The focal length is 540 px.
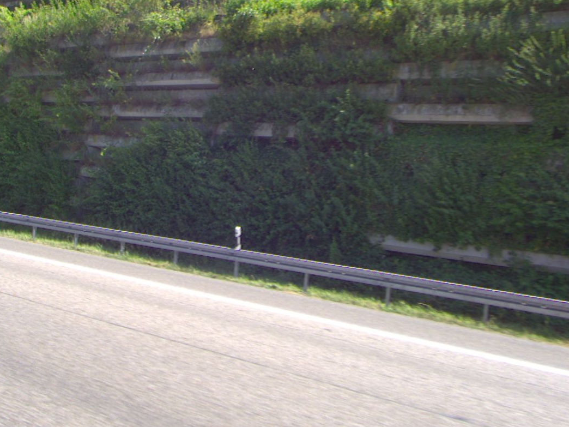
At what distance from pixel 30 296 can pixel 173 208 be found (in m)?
10.8

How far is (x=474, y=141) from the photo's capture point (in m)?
15.7

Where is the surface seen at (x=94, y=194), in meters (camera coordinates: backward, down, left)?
(-19.29, -0.68, 7.08)

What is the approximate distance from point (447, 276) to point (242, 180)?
269 inches

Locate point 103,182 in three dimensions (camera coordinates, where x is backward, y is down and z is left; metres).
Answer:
(-19.19, -1.09, 6.70)

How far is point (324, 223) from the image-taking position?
1574 centimetres

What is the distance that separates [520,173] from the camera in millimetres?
14849

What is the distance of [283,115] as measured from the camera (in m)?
17.6

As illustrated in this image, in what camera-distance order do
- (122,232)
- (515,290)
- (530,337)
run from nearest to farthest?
(530,337) < (515,290) < (122,232)

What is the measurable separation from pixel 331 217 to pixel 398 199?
2089mm

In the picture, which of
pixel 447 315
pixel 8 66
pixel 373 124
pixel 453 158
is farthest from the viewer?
pixel 8 66

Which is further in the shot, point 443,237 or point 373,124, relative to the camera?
point 373,124

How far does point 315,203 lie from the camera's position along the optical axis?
16.2 m

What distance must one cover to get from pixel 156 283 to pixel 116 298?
234 cm

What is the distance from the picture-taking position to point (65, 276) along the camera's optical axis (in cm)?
1021

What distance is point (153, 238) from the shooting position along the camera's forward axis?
15051 mm

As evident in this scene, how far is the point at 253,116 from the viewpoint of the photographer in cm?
1812

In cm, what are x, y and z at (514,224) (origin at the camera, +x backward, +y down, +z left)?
(-1453, 27, -570)

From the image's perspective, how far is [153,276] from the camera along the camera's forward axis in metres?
12.1

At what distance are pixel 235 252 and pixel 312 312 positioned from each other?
4.26 m

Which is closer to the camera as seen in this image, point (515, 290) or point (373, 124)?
point (515, 290)

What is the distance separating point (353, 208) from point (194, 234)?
5412 millimetres

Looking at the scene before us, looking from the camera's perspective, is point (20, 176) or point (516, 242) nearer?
point (516, 242)
